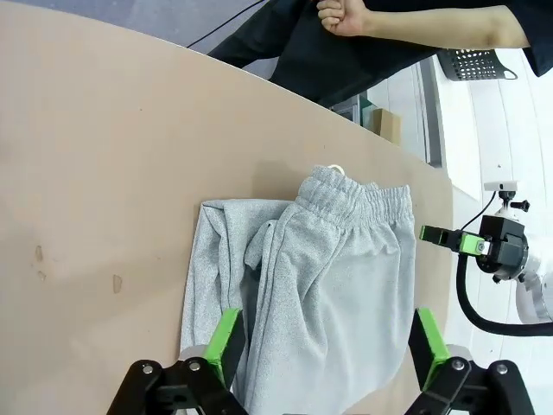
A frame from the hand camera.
more remote of pixel 77,212 and pixel 151,90	pixel 151,90
depth of pixel 144,85 (inches)	8.0
pixel 204,232 or pixel 114,273 in front	pixel 114,273
pixel 360,155 camera depth (inches)	15.8
